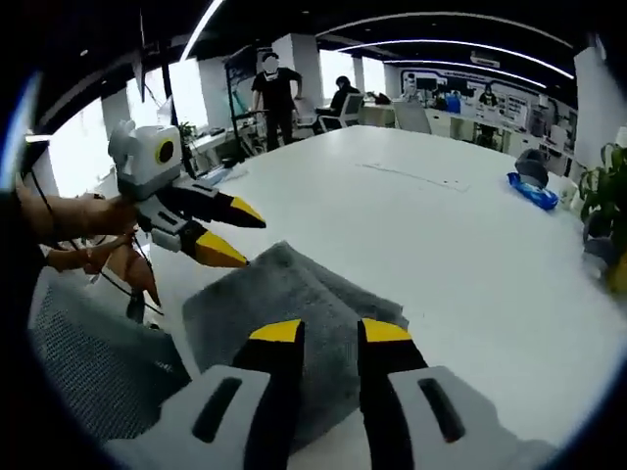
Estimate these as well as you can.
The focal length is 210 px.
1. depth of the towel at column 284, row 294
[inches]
About 8.5 inches
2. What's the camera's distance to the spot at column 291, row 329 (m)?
About 0.094 meters
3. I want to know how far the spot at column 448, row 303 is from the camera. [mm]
About 189 millimeters
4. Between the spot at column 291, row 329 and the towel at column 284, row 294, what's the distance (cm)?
About 12.7 centimeters
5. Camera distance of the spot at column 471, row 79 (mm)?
About 3330 millimeters
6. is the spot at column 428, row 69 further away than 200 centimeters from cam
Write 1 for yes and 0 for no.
1
